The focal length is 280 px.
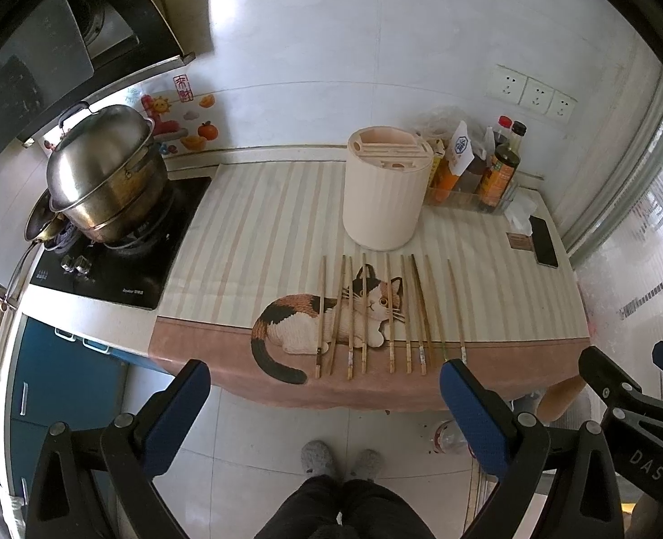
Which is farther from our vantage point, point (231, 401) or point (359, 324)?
point (231, 401)

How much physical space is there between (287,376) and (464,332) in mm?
328

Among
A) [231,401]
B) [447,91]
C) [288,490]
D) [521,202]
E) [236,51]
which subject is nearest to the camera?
[236,51]

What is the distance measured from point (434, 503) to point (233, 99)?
1.64m

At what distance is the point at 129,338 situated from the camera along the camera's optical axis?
1.454 feet

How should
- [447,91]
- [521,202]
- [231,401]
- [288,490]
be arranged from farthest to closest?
[231,401] > [288,490] > [521,202] > [447,91]

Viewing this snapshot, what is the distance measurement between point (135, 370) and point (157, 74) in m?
1.39

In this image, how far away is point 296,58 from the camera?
1.507 ft

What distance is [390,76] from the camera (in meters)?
0.48

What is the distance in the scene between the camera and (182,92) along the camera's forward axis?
0.51 m

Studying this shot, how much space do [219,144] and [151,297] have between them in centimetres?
45.0

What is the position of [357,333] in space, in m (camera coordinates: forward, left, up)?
(0.466, -0.045, -0.111)

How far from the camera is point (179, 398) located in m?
0.08

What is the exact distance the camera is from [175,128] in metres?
0.60

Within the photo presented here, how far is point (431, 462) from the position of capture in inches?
36.82

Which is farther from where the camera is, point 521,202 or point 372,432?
point 372,432

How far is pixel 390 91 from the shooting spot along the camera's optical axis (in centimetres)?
51.9

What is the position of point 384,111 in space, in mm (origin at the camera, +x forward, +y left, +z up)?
(567, -126, 374)

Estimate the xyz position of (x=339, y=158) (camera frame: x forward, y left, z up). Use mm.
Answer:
(689, -21, 296)

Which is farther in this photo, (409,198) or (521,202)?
(521,202)

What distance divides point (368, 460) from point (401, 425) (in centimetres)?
21.9

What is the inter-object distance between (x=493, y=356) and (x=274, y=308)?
1.385 ft

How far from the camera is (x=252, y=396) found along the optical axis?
52.0 cm
